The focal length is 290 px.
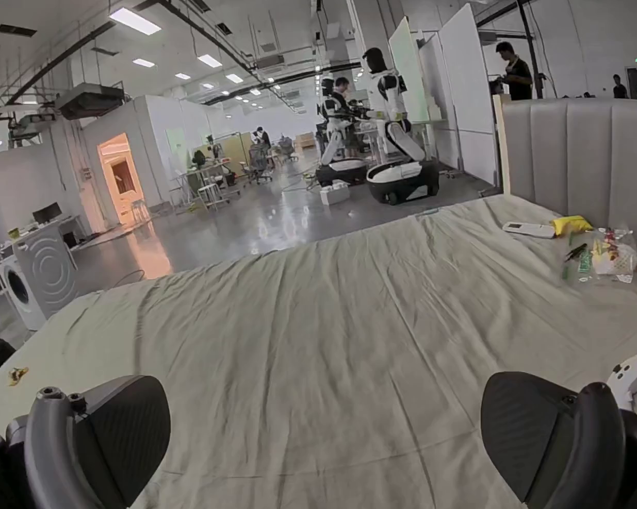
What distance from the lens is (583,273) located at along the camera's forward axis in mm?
436

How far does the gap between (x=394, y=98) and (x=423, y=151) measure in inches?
24.05

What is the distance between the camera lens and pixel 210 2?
4.651m

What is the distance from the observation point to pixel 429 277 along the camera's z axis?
2.005 feet

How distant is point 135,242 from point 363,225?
12.927ft

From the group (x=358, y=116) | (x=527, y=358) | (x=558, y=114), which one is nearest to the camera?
(x=527, y=358)

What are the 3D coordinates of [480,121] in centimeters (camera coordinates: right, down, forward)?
(150.3, -122.0, 224.4)

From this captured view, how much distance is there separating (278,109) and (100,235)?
5360mm

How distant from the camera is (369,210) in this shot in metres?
2.761

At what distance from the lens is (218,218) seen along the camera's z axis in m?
4.333

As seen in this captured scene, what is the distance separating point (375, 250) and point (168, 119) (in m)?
7.270

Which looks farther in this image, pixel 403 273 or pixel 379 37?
pixel 379 37

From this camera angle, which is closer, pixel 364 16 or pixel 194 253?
pixel 194 253

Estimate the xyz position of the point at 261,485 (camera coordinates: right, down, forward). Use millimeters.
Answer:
(-71, 282, 282)

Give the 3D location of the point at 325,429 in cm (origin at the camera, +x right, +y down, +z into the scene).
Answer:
(0.8, 23.3, 34.7)

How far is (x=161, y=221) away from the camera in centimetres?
541.1

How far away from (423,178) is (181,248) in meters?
2.898

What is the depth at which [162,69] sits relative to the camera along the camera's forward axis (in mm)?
5770

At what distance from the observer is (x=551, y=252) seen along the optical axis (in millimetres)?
536

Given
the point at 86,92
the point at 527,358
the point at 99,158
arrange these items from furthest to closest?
the point at 99,158, the point at 86,92, the point at 527,358

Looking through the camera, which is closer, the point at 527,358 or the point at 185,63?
the point at 527,358

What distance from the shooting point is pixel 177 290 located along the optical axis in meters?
0.869

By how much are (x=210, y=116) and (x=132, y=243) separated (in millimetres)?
3911
